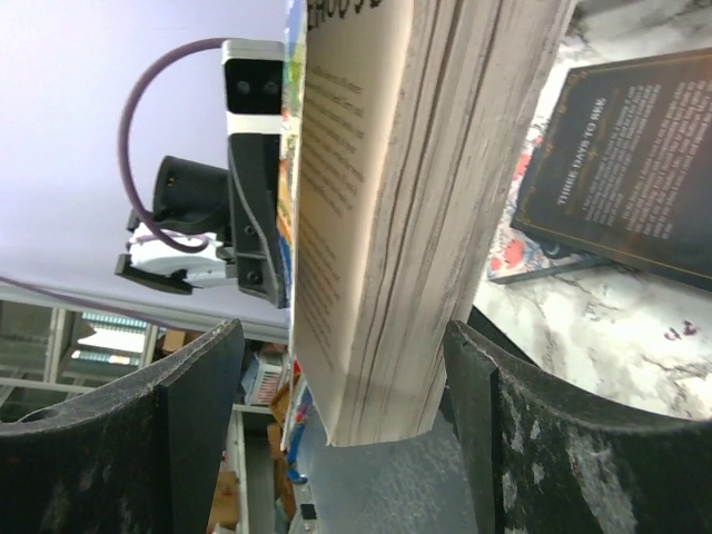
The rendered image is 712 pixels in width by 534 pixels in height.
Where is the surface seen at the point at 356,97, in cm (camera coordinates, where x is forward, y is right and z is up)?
(12.7, -0.1, 5.0)

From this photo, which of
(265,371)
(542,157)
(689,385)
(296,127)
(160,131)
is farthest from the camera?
(265,371)

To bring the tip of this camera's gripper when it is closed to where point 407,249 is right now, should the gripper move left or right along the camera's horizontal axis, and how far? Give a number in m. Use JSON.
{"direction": "right", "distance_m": 0.020}

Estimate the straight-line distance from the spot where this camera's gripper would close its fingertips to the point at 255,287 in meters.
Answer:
0.14

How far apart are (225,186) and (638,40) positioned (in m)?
0.36

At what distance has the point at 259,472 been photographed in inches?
98.87

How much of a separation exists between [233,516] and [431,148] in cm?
241.0

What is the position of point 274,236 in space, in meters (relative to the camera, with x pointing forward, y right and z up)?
(0.241, -0.047, 0.019)

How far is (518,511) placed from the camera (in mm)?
78

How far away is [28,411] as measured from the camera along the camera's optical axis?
2369 millimetres

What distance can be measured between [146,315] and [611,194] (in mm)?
761

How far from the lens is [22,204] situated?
27.38 inches

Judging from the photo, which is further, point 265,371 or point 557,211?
point 265,371

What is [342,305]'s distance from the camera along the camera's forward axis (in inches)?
5.85

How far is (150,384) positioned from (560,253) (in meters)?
0.35

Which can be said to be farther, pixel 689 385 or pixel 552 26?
pixel 689 385

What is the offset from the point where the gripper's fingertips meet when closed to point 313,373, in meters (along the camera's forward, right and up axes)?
(0.030, -0.013, -0.023)

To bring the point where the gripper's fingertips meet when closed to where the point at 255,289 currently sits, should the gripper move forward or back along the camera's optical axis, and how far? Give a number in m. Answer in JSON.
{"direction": "forward", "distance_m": 0.119}

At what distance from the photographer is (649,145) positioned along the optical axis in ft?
0.97

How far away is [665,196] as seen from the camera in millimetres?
279

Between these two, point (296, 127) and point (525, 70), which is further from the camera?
point (296, 127)

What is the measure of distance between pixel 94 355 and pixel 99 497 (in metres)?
2.89

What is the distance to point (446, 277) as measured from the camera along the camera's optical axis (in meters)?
0.14

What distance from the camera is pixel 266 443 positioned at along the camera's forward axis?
2719mm

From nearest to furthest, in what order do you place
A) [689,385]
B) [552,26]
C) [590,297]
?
[552,26] → [689,385] → [590,297]

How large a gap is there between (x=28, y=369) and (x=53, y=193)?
230.9cm

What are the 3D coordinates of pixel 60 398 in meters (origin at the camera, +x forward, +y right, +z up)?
(2.401, -1.666, -0.717)
